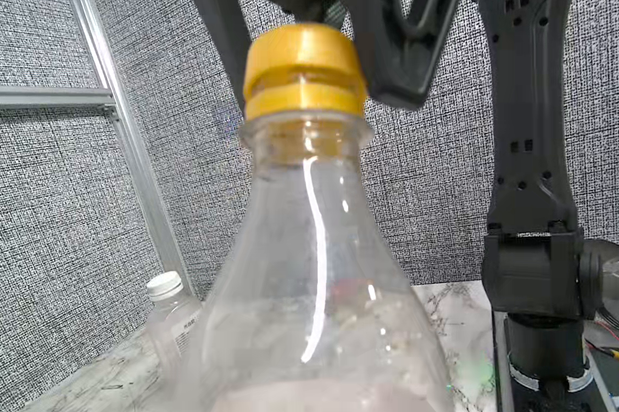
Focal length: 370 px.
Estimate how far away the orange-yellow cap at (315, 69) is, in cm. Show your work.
Actual size ≈ 2.4 cm
Endpoints: (245, 72), (360, 68)
Size in the image = √((360 - 245)² + (72 - 68)²) = 115 px
Depth = focal length · actual size / size in the image = 370 · 2.4 / 115 = 7.7 cm
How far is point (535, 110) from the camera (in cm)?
28.4
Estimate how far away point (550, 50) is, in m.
0.272
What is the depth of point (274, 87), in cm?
7.6
